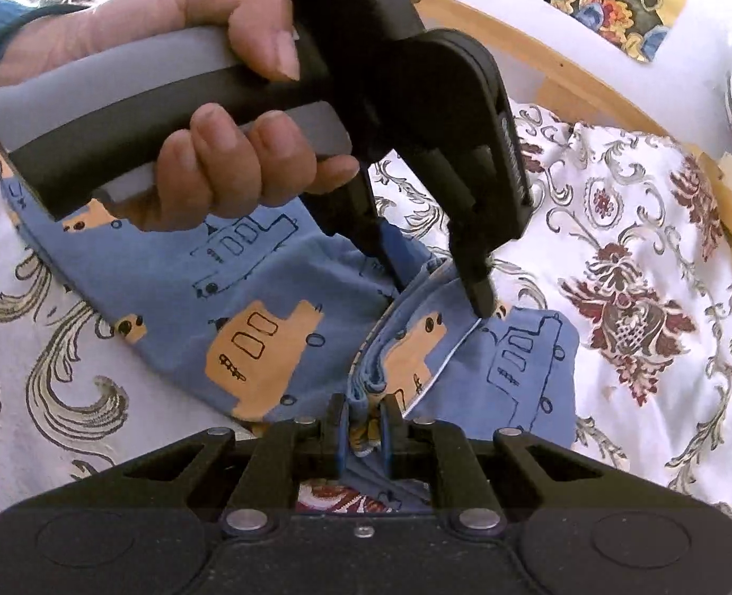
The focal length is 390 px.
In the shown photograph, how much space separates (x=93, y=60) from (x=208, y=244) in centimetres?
17.5

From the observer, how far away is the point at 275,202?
12.9cm

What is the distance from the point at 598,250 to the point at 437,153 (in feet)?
1.094

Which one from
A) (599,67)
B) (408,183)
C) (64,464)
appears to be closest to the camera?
(64,464)

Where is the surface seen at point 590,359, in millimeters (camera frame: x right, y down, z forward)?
(178, 48, 276)

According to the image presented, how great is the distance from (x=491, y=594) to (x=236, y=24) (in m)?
0.138

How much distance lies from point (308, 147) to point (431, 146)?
1.95 inches

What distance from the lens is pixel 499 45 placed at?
1.924 feet

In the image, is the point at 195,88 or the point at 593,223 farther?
the point at 593,223

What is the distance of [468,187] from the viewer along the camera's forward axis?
0.504ft

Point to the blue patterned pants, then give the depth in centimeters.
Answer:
[265, 316], 21.3 centimeters

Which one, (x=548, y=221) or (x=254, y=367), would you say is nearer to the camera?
(x=254, y=367)

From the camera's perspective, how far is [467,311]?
0.213 meters

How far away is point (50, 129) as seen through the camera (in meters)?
0.066

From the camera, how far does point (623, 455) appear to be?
8.60 inches

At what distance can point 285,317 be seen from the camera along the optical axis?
0.715ft

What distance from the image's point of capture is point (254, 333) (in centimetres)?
20.4

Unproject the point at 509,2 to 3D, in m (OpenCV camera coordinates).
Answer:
(0.275, -0.570, 0.572)
